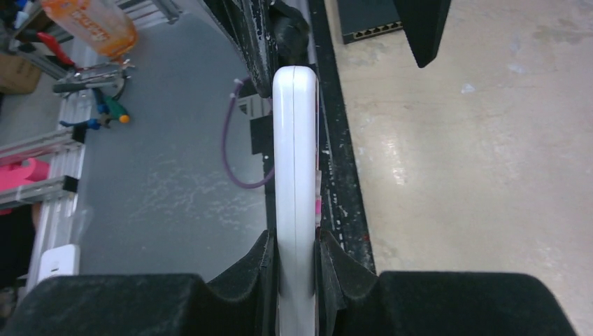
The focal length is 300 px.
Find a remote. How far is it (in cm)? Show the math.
Pixel: (295, 140)
Endpoints: (275, 200), (315, 200)
Size in pixels = 315 - 275 = 40 px
Real size ≈ 1.6 cm
Distance = focal length · real size / size in pixels = 300 · 1.6 / 40 = 12.0 cm
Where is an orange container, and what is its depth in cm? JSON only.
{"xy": [87, 21], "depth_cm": 58.8}
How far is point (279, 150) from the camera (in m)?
0.118
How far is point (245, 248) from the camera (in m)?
0.459
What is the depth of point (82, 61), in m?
0.724
